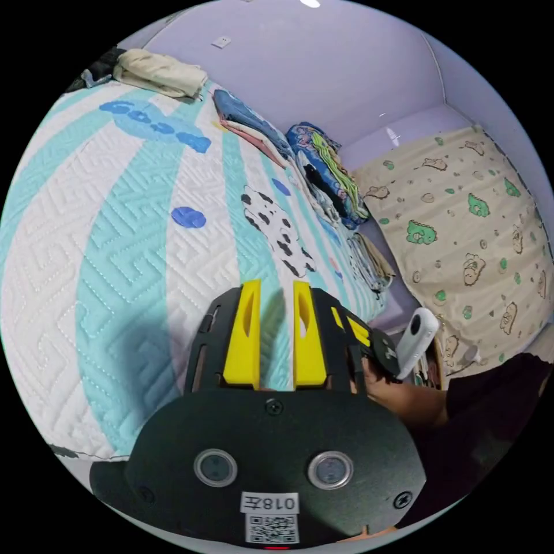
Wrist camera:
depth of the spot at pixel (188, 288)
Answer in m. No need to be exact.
0.15 meters

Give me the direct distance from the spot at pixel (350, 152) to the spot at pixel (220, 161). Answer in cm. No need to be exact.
228 centimeters

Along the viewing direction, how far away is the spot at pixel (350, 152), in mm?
1647 millimeters

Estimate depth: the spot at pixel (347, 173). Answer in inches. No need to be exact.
50 inches

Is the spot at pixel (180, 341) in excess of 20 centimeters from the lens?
no

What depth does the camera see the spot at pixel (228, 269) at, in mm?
199 millimeters

